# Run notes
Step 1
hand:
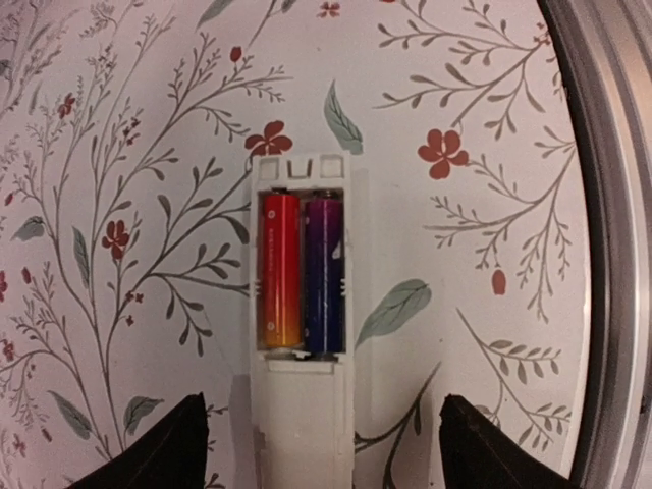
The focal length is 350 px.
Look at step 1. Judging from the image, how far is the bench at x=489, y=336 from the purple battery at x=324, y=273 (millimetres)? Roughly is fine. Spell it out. Sixty-two millimetres
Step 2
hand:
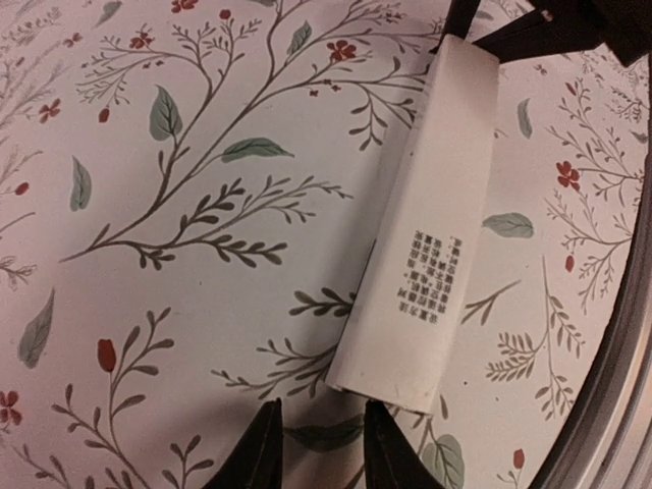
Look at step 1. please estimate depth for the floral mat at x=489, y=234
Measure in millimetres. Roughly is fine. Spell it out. One hundred ten millimetres
